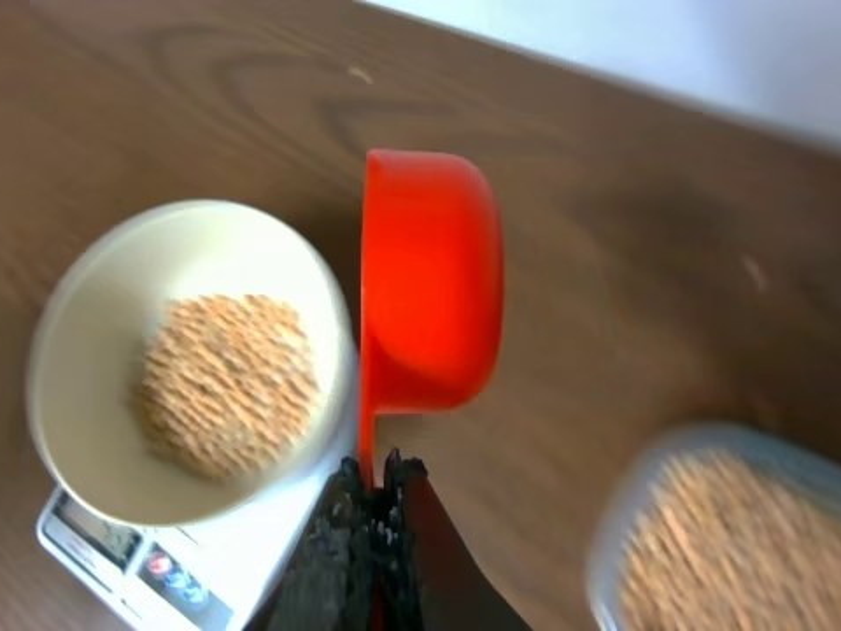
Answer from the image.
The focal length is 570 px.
### quick check: the bowl at (184, 358) or the red scoop at (430, 279) closer to cam?
The red scoop is closest.

### Do you know how wide the bowl at (184, 358) is?
Probably around 6.7 inches.

